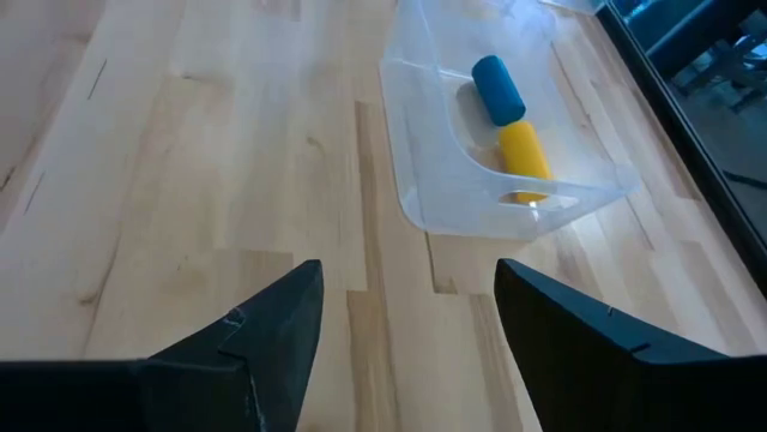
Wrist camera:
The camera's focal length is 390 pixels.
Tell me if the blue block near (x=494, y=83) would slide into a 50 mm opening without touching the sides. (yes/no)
yes

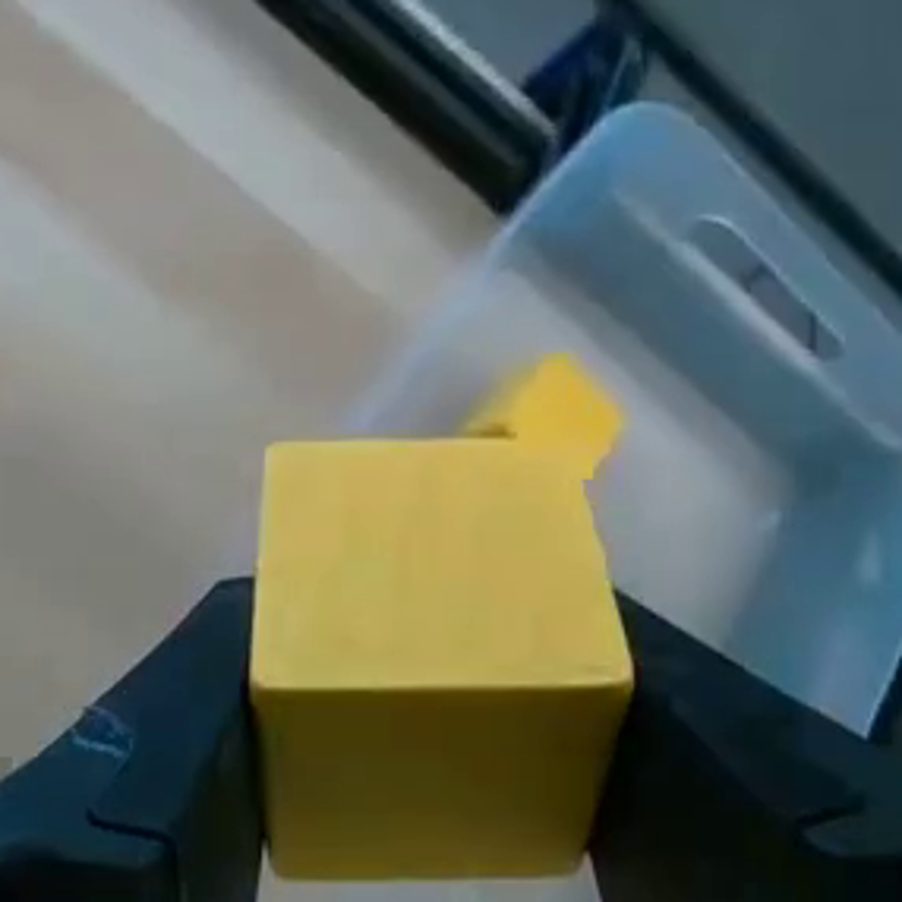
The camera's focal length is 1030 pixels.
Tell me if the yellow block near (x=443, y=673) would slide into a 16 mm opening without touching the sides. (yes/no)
no

